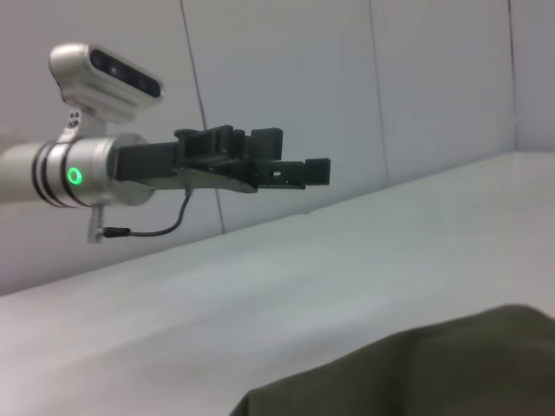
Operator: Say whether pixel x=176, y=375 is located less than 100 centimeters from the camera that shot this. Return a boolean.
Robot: True
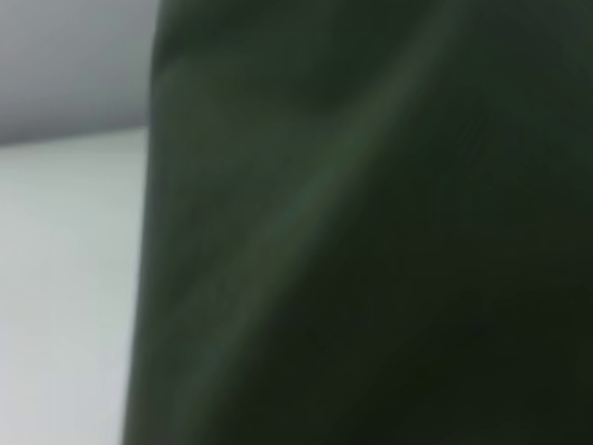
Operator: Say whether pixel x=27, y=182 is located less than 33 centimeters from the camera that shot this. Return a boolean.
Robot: False
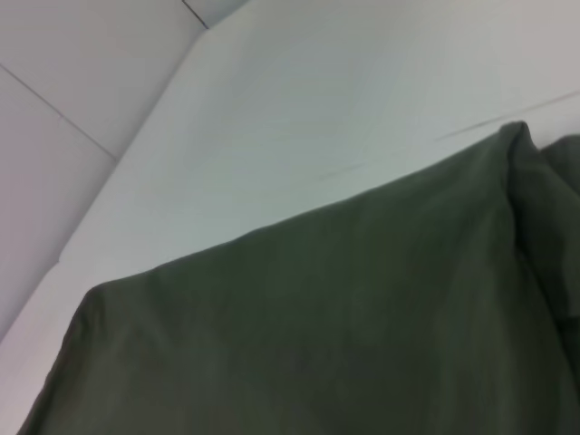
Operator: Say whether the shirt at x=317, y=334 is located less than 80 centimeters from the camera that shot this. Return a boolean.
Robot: True
